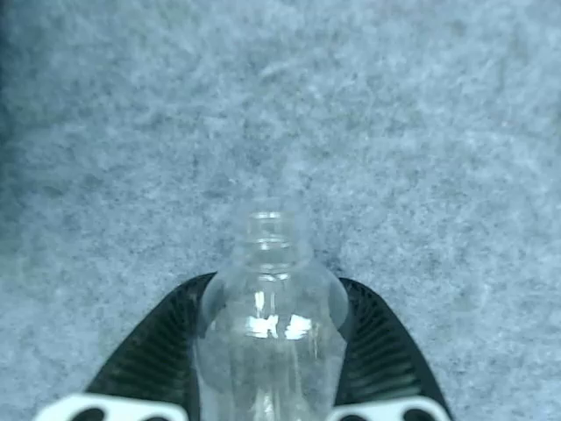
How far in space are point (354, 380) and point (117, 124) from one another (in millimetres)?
87

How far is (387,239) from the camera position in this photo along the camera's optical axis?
0.380ft

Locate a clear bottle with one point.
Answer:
(267,320)

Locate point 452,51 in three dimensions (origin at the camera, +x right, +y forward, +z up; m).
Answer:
(0.041, 0.100, 0.040)

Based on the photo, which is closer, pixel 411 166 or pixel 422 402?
pixel 422 402

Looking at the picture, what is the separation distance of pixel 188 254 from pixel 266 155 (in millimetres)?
38

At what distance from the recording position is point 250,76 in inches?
4.01

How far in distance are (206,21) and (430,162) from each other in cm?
6.9

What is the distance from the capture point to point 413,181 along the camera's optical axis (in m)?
0.11

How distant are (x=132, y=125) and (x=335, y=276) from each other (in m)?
0.07

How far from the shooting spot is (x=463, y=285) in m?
0.12

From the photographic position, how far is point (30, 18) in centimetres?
9.8

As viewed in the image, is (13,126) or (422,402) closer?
(422,402)

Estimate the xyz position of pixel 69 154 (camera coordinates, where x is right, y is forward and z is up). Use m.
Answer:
(-0.061, 0.109, 0.015)

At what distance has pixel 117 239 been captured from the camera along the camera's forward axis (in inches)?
4.58

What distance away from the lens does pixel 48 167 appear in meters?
0.11

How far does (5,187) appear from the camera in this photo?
0.11 metres
